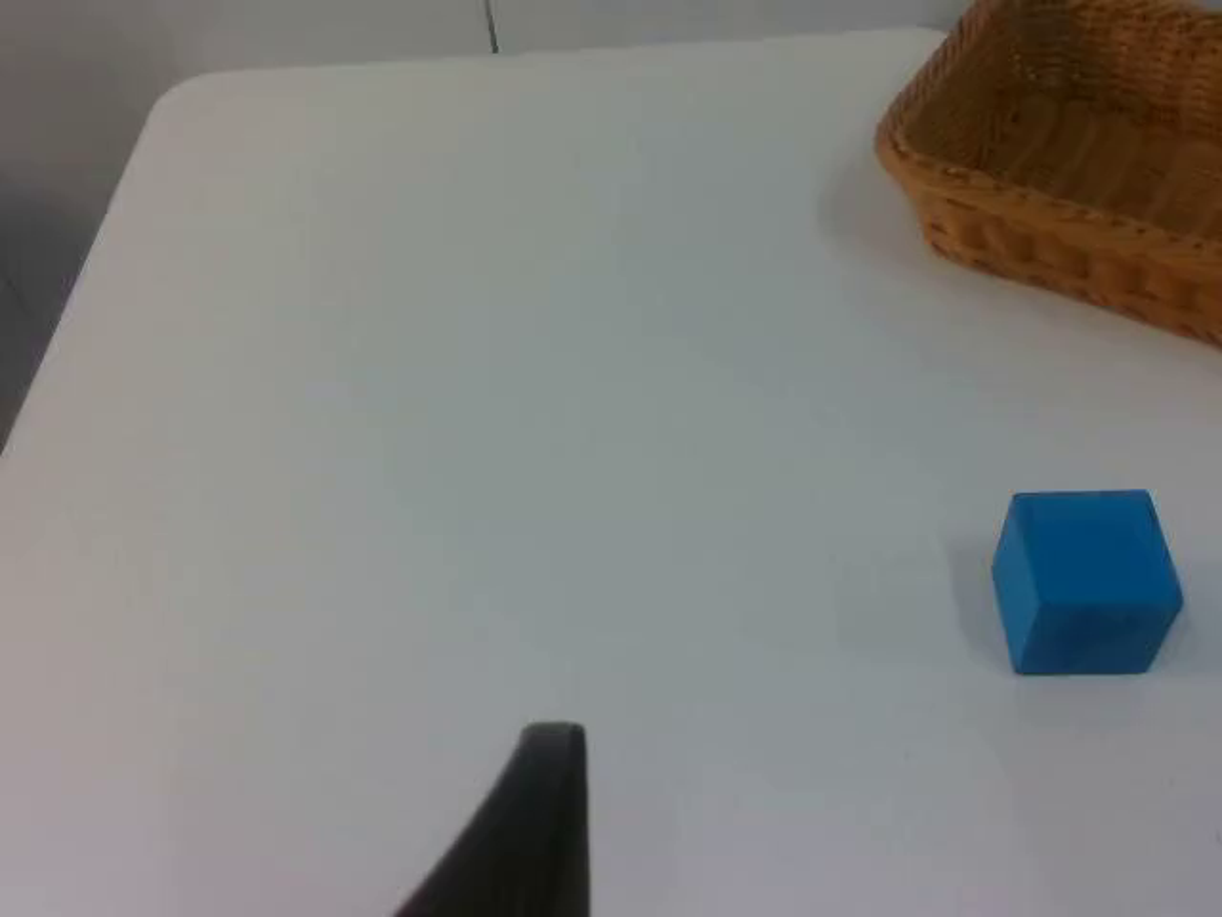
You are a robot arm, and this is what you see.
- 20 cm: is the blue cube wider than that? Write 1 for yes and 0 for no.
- 0
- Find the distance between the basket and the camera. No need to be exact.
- 51 cm
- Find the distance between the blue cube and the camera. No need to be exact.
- 41 cm
